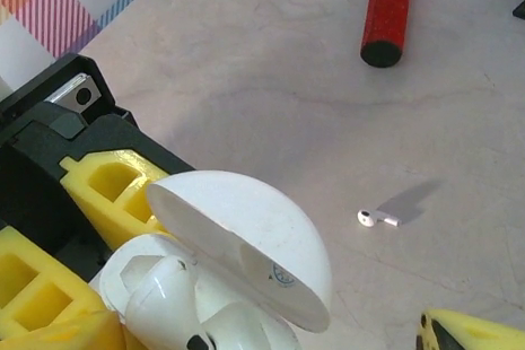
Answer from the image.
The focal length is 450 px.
Would the red cylinder at (x=385, y=29) be cut away before the middle if you cropped the photo bit by bit from its right side?
(A) no
(B) yes
-> B
If the robot turns its camera a little to the left, does the red cylinder at (x=385, y=29) move toward the middle of the view?
(A) no
(B) yes
-> A
Dragging both straight at the camera, does the earbud at (x=162, y=317) reach it after the red cylinder at (x=385, y=29)?
(A) no
(B) yes
-> A
If you counted objects on each side of the photo's vertical midline, which side's count, left or right, would leave out the earbud at (x=162, y=317)?
(A) left
(B) right
-> B
Would the earbud at (x=162, y=317) need a longer hook than the red cylinder at (x=385, y=29) to pull it in to the camera?
(A) no
(B) yes
-> A
